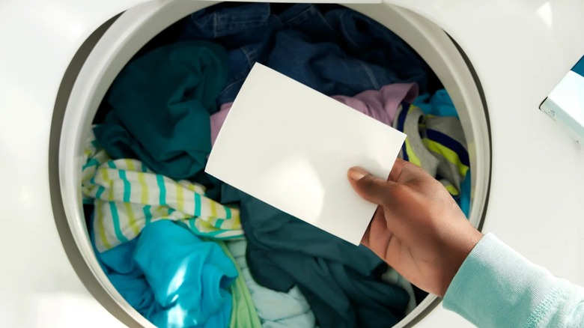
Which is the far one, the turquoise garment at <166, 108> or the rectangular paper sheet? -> Farther: the turquoise garment
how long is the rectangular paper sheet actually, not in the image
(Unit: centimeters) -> Around 15.4 centimeters long.
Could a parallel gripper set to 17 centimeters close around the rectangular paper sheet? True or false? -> True
